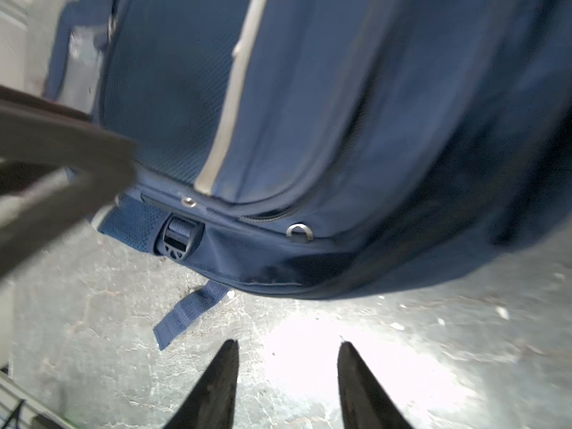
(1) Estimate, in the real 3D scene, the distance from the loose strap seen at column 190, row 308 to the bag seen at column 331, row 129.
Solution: 8.6 in
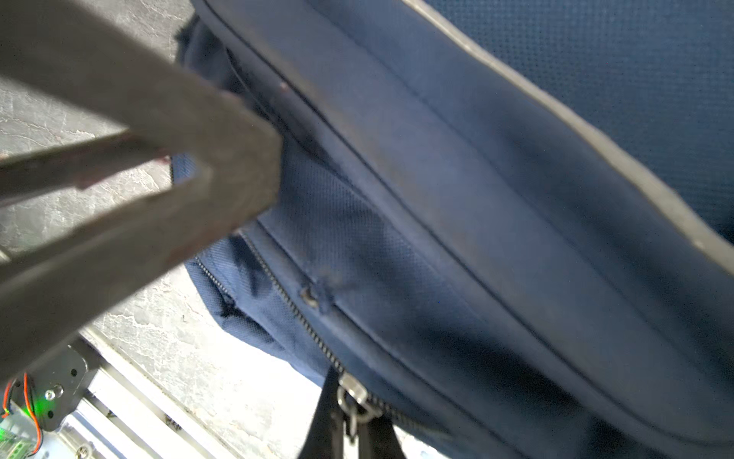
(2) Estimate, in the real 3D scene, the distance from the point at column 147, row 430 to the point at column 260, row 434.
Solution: 3.9 in
